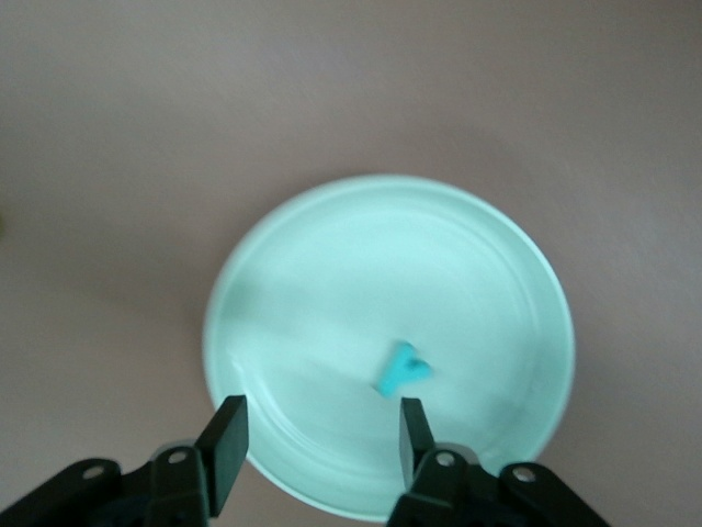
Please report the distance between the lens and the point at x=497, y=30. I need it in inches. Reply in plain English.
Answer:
Roughly 8.7 inches.
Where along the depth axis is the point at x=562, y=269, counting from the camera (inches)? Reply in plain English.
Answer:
I'd estimate 9.6 inches.
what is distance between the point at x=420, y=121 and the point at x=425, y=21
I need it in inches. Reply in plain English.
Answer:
It's about 2.0 inches.
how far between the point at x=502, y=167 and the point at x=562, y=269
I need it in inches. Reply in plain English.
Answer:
Roughly 2.7 inches in a straight line.
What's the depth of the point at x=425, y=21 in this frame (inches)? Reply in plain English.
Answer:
About 8.7 inches.
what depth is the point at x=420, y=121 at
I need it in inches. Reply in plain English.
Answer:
Somewhere near 9.1 inches.
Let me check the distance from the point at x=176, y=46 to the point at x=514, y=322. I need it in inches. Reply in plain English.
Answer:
Roughly 9.5 inches.
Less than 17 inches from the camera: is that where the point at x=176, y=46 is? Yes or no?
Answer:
yes
